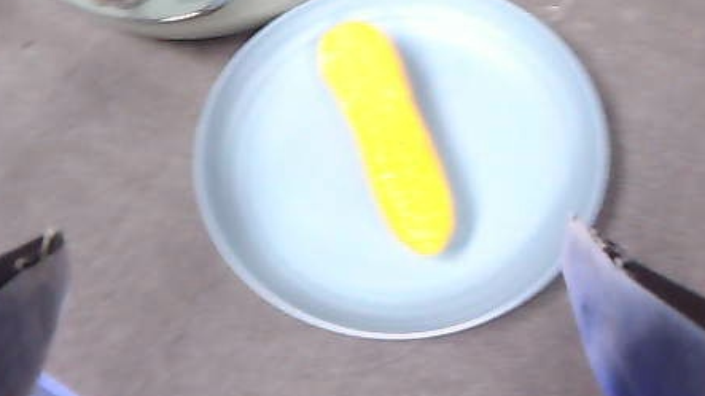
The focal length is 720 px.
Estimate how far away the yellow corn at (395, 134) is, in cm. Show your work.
Actual size ~ 3.5 cm
Opposite edges: (361, 150), (425, 122)
Apparent size = sqrt((425 - 361)**2 + (150 - 122)**2) = 70 px
Depth = focal length * actual size / apparent size = 720 * 3.5 / 70 = 36.0 cm
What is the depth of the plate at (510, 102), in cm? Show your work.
Actual size ~ 20.1 cm
Opposite edges: (194, 159), (608, 159)
Apparent size = 608 - 194 = 414 px
Depth = focal length * actual size / apparent size = 720 * 20.1 / 414 = 35.0 cm
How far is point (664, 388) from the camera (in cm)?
9.3
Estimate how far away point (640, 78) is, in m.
0.374
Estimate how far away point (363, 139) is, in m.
0.343
